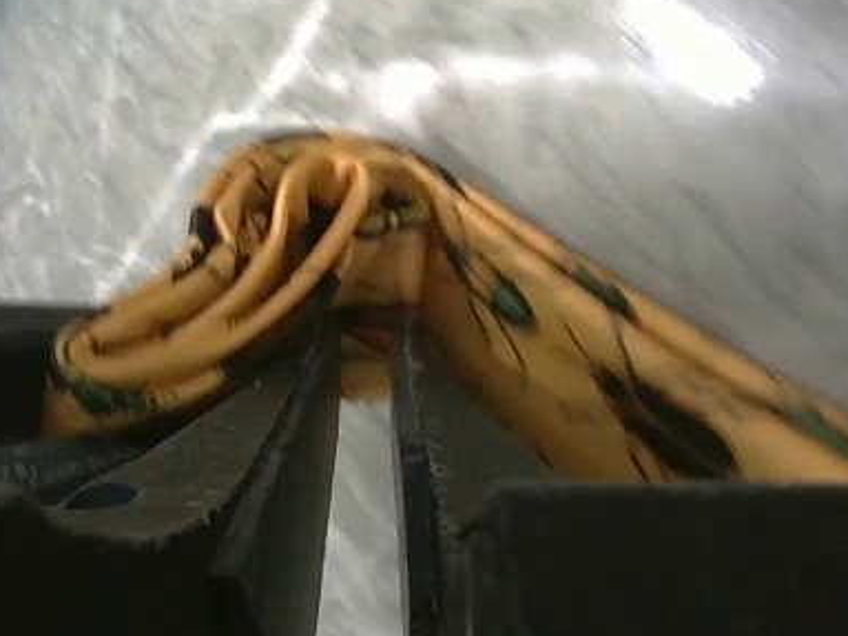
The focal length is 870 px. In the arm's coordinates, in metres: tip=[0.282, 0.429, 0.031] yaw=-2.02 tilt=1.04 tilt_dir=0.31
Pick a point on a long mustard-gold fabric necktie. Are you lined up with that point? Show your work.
Long mustard-gold fabric necktie: pixel (315, 222)
Going straight down, the gripper lands at: (361, 338)
Offset right in the image: about 0.002 m
Offset up in the image: about 0.022 m
Image right, in the arm's axes = (cos(yaw), sin(yaw)) = (cos(-2.02), sin(-2.02)) = (-0.434, -0.901)
Image up, in the arm's axes = (-sin(yaw), cos(yaw)) = (0.901, -0.434)
Move = offset right * image right + offset up * image up = 0.002 * (-0.434, -0.901) + 0.022 * (0.901, -0.434) = (0.019, -0.011) m
Goal = tip + move = (0.282, 0.429) + (0.019, -0.011) = (0.301, 0.418) m
Length of the move = sqrt(0.019^2 + (-0.011)^2) = 0.022 m
Lined up (within 0.02 m)? 0.022 >= 0.02, so no
